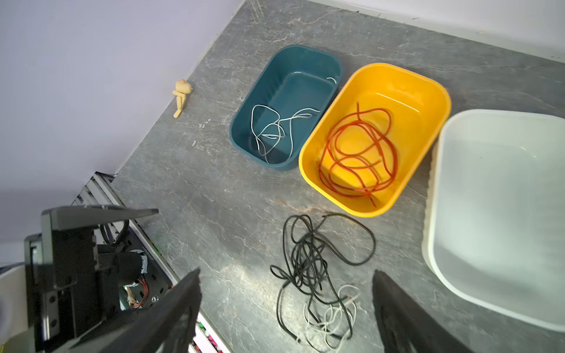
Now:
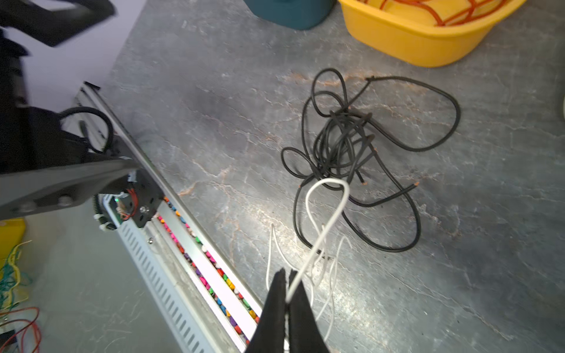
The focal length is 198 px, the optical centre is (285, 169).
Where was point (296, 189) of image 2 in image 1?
[279, 287]
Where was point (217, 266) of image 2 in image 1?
[218, 348]
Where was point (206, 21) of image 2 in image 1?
[212, 145]
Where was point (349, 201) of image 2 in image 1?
[315, 299]
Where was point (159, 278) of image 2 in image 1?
out of view
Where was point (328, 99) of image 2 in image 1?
[300, 222]
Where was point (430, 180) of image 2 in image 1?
[362, 285]
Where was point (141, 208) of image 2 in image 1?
[153, 298]
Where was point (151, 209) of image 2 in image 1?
[160, 298]
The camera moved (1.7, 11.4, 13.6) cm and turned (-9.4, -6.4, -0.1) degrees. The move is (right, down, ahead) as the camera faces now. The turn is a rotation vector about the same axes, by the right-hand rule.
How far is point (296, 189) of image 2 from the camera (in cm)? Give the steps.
In image 1: (279, 287)
Lens distortion: small, but non-square pixels can throw off triangulation
Depth ≈ 24.9 cm
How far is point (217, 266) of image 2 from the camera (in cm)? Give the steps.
In image 1: (218, 348)
Lens distortion: small, but non-square pixels can throw off triangulation
Depth ≈ 28.4 cm
